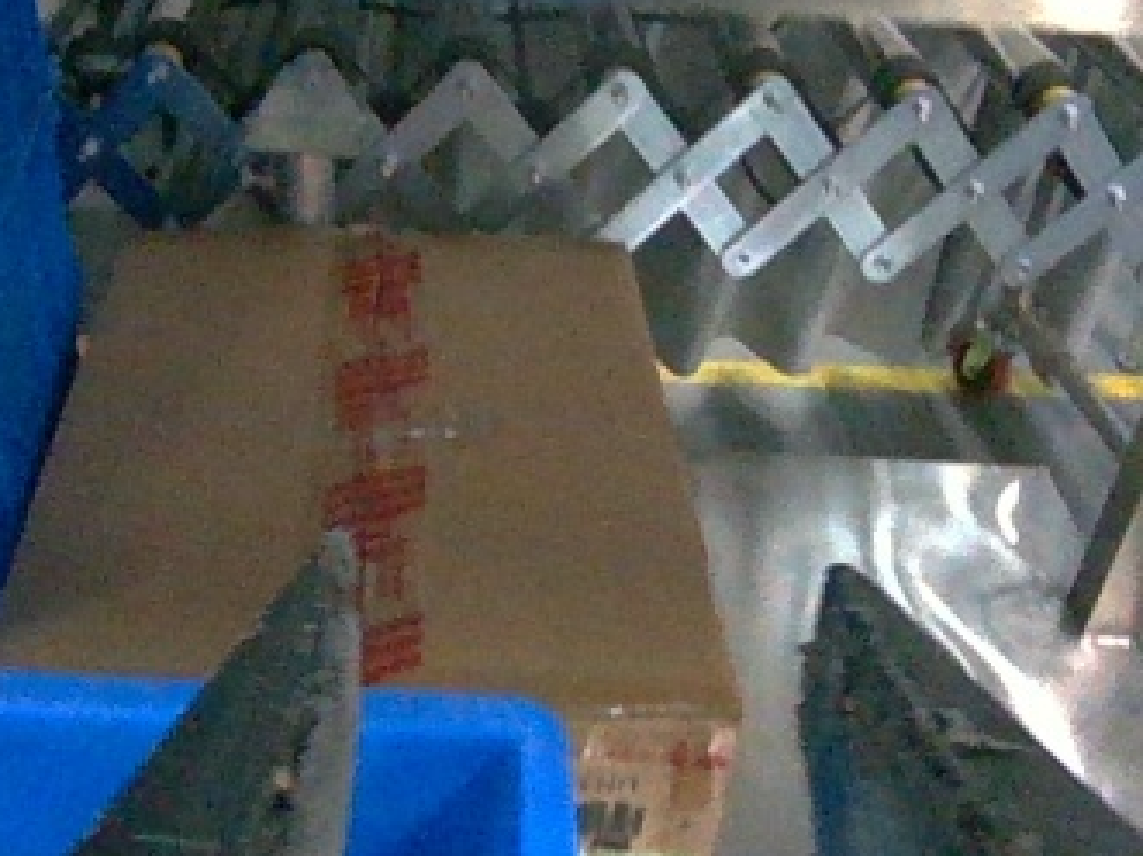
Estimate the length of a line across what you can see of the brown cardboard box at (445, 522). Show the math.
Physical size ≈ 40.6 cm
Opposite edges: (74, 396), (715, 615)
Apparent size = √((715 − 74)² + (615 − 396)²) = 677 px
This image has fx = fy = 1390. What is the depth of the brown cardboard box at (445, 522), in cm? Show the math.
Depth = focal length × physical size ÷ apparent size = 1390 × 40.6 ÷ 677 = 83.4 cm
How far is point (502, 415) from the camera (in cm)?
86.6
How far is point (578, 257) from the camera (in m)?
1.024
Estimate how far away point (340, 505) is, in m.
0.789
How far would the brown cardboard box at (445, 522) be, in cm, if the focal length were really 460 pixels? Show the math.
Depth = focal length × physical size ÷ apparent size = 460 × 40.6 ÷ 677 = 27.6 cm
